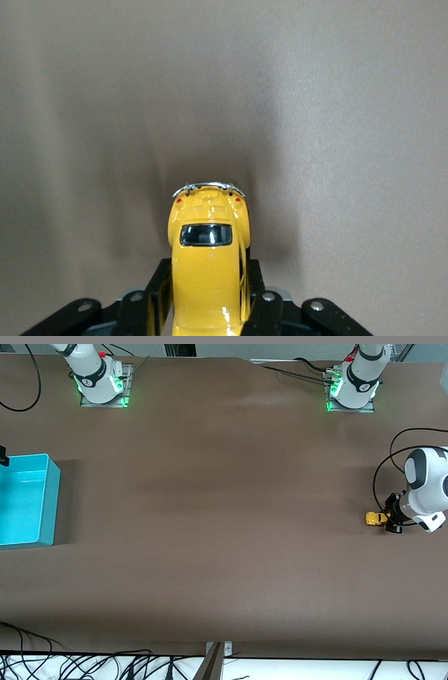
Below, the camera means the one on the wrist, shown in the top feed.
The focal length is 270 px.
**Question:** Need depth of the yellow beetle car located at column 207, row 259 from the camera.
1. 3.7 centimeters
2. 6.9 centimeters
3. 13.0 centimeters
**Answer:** 3

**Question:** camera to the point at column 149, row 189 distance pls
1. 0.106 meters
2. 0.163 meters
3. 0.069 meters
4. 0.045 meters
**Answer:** 2

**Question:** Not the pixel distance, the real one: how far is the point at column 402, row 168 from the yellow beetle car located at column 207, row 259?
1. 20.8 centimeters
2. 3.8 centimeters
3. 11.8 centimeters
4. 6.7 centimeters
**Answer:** 3

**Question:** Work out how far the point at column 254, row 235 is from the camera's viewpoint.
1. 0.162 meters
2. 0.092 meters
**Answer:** 1

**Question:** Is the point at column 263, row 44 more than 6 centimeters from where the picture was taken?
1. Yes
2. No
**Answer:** 1

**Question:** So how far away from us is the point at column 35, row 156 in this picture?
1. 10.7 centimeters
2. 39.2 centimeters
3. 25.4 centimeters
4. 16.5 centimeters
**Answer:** 4

